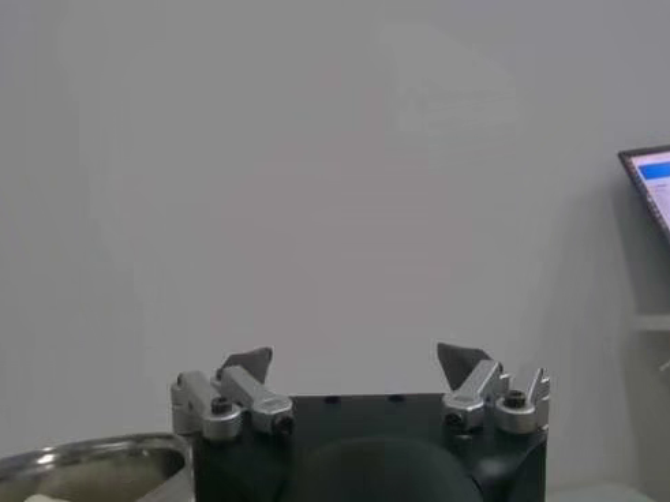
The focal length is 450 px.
- Need depth of point (47, 124) from the camera. Answer in centimeters. Number only.
= 67.5
- Find the distance between point (547, 281) and the camera. Answer in centimeters. Number only.
= 67.6
- Depth to point (150, 139), please. Answer in centimeters. Number only.
= 67.9
- Camera-to-point (161, 420) range? Answer in centimeters. Number only.
= 63.6
- How far back from the lens is point (612, 359)? Answer in centimeters. Number only.
= 66.4
- At what distance from the camera does point (32, 56) appear? Answer in centimeters. Number only.
= 68.3
- From the viewpoint of this shot, is point (15, 149) under 30 cm away? (yes/no)
= No.
- Measure point (15, 149) to point (161, 420), straight line. Answer in centimeters. Number only.
= 45.2
